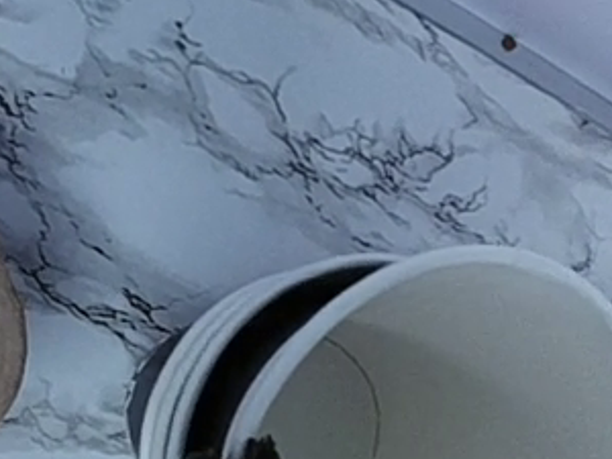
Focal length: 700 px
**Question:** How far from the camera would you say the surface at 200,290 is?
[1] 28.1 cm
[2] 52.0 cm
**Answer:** 1

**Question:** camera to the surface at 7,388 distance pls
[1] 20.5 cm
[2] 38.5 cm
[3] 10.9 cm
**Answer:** 1

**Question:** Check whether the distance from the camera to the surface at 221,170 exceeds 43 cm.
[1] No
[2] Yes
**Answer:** 1

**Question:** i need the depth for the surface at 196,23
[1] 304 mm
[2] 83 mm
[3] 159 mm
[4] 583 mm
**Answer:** 1

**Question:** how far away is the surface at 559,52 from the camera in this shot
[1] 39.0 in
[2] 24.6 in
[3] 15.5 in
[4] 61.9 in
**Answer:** 3

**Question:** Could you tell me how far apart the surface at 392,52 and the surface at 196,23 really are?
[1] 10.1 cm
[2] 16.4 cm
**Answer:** 1

